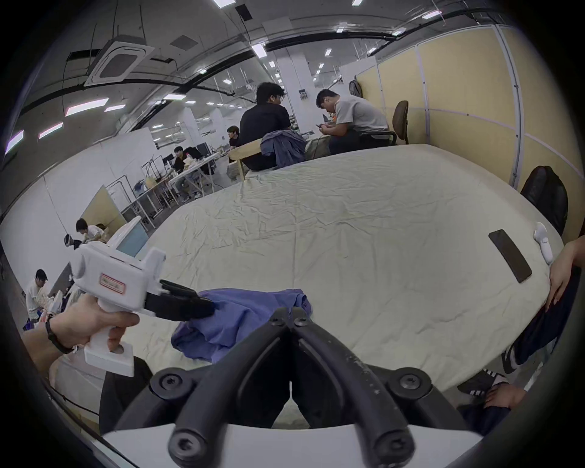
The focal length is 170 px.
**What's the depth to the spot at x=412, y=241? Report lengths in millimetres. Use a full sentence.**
The range from the camera to the spot at x=412, y=241 is 335 mm.

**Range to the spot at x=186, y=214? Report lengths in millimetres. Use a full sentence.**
The spot at x=186, y=214 lies at roughly 985 mm from the camera.

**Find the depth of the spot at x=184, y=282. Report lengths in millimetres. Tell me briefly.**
The spot at x=184, y=282 sits 455 mm from the camera.

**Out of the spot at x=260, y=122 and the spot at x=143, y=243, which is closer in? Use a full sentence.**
Of the spot at x=143, y=243 and the spot at x=260, y=122, the one nearer the lens is the spot at x=143, y=243.

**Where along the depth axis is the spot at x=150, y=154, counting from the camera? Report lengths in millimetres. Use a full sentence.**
From the viewpoint of this photo, the spot at x=150, y=154 is 4314 mm away.

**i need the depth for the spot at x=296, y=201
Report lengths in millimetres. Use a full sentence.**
From where the picture was taken, the spot at x=296, y=201 is about 637 mm away.

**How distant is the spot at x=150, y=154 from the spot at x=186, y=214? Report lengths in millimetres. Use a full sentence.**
The estimated distance from the spot at x=150, y=154 to the spot at x=186, y=214 is 6095 mm.

